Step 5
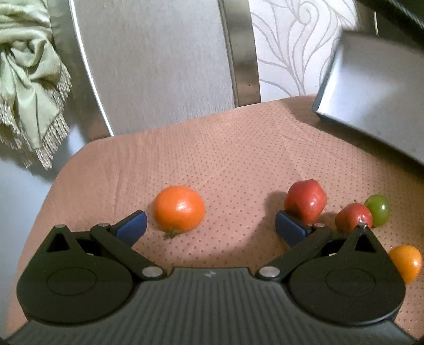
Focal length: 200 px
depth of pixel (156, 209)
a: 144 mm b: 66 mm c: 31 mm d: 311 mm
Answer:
a
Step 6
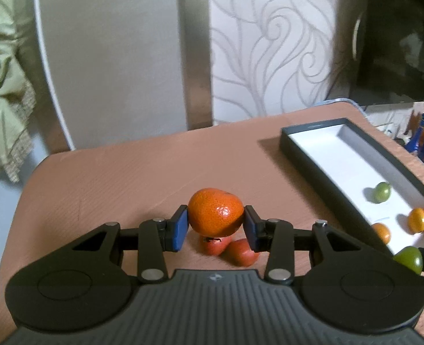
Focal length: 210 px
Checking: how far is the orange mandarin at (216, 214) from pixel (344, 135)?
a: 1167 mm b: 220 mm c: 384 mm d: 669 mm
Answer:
c
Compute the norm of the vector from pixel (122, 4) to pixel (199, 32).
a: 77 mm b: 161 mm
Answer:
b
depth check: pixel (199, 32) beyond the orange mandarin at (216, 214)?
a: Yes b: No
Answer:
a
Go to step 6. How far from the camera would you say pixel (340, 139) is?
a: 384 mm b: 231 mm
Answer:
a
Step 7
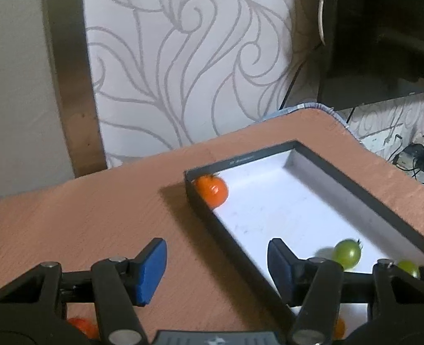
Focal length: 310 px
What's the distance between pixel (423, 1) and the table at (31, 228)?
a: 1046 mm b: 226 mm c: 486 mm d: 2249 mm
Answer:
a
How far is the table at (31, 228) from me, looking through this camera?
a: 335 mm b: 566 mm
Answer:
a
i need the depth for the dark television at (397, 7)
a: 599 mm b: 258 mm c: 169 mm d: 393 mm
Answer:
a
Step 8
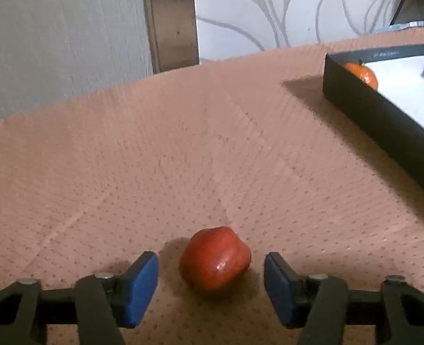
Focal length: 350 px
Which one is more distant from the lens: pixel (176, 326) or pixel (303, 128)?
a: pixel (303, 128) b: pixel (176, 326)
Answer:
a
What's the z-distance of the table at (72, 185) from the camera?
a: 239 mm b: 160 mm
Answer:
a
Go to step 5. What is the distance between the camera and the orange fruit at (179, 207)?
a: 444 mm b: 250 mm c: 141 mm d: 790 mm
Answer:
c
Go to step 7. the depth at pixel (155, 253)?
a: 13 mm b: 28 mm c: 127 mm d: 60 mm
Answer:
c
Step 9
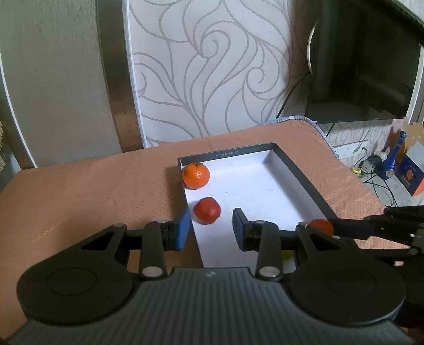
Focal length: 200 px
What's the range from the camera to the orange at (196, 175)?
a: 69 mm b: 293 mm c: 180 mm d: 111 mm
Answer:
b
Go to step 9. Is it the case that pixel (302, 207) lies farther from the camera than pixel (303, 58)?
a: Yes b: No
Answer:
b
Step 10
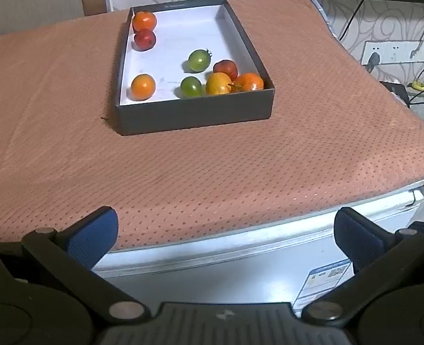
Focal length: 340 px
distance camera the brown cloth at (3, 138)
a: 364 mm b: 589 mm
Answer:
a
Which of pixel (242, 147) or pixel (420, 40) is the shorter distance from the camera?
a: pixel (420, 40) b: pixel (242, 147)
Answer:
b
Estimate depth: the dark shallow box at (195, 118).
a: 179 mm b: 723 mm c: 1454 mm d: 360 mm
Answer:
d
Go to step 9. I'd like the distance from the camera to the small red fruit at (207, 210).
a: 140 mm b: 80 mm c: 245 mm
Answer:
c
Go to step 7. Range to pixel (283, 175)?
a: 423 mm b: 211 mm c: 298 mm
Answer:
a
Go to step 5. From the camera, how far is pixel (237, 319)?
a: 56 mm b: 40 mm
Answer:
b
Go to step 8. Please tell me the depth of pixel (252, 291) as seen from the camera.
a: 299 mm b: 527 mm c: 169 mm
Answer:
c
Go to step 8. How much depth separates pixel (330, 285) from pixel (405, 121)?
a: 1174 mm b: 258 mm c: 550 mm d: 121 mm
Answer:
d
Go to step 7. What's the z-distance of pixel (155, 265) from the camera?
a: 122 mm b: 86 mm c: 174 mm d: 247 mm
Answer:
a
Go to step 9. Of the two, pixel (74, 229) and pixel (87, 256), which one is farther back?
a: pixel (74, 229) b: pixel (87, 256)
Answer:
a
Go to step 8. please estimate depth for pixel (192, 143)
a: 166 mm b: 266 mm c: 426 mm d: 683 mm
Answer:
b
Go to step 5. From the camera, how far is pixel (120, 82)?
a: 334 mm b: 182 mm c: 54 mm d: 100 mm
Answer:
a
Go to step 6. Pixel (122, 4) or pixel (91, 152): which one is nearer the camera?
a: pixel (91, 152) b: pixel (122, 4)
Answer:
b
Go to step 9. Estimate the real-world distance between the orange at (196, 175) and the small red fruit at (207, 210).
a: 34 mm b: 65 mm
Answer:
b
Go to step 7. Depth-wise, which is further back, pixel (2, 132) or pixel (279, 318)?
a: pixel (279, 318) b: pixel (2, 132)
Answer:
b
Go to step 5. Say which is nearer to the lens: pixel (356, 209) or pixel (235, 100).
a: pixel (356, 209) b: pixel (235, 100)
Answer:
a
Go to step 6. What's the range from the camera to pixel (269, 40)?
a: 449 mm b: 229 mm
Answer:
a
